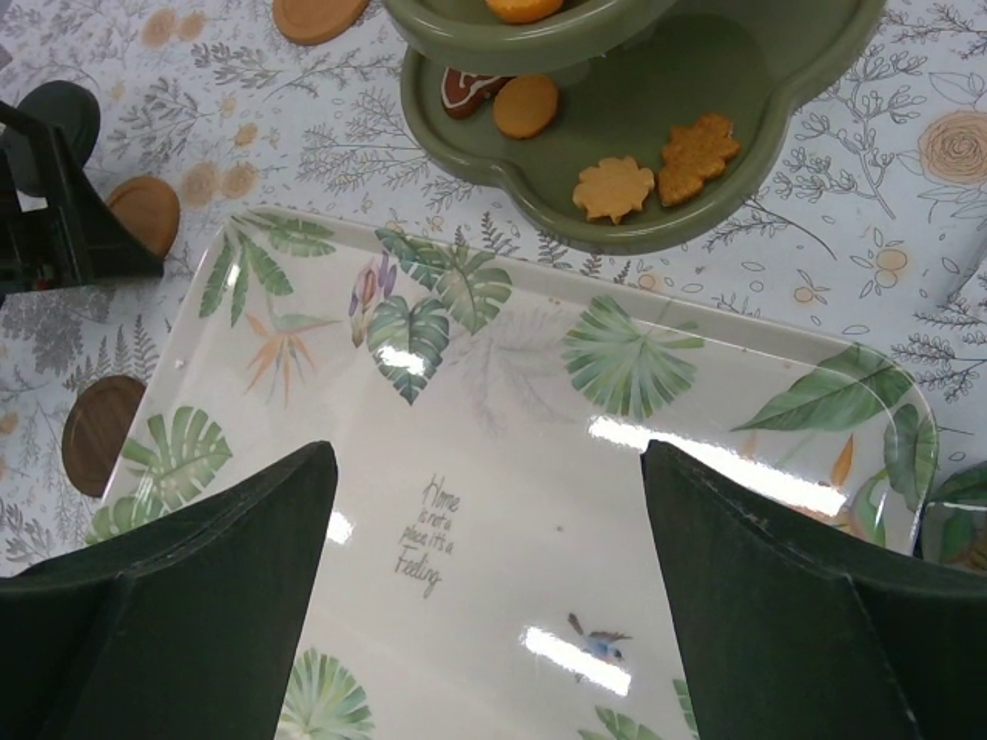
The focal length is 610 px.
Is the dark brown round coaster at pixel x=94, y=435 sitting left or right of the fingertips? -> left
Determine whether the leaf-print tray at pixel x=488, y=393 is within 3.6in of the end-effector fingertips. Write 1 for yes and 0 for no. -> 0
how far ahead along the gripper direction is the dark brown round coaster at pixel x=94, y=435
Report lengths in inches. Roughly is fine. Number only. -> 7
